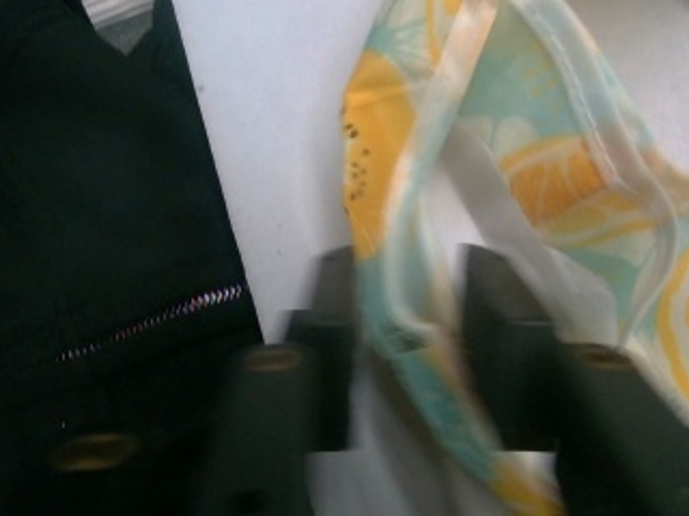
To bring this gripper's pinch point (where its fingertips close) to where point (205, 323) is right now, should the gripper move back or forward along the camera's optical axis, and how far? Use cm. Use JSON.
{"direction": "forward", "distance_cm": 4.9}

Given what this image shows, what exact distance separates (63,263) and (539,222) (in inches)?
6.64

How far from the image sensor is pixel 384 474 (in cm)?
10.8

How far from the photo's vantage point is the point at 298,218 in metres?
0.133

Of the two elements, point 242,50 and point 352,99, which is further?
point 242,50

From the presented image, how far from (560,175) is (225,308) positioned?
11.1 cm

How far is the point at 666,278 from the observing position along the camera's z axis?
9.3cm

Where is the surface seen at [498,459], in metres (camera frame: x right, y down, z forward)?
(0.027, 0.036, 0.082)

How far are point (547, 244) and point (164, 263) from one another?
134mm

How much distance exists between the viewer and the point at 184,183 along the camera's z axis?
0.604 ft

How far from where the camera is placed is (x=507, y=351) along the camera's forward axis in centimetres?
7.2

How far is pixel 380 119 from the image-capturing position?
84 mm

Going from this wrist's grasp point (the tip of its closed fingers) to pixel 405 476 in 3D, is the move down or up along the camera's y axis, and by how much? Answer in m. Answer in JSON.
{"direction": "down", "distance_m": 0.041}

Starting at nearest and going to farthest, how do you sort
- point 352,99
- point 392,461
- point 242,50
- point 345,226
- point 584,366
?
1. point 584,366
2. point 352,99
3. point 392,461
4. point 345,226
5. point 242,50

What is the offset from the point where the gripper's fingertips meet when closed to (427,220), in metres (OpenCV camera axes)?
(0.008, -0.016, 0.013)

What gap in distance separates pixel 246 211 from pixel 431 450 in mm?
82

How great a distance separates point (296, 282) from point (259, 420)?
2.78 inches

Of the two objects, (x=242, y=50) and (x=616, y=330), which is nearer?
(x=616, y=330)

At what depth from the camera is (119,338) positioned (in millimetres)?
165

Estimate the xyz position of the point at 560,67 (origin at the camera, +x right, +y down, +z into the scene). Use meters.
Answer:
(0.042, -0.037, 0.088)

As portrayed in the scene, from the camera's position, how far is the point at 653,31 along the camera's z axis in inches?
5.24

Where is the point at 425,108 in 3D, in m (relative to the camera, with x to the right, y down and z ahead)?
(0.016, -0.030, 0.093)

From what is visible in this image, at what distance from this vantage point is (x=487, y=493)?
86 mm

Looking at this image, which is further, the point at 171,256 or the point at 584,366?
the point at 171,256

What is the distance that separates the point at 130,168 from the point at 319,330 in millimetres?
148

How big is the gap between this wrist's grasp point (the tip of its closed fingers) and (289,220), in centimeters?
4.1

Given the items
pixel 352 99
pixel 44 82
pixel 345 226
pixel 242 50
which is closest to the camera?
pixel 352 99
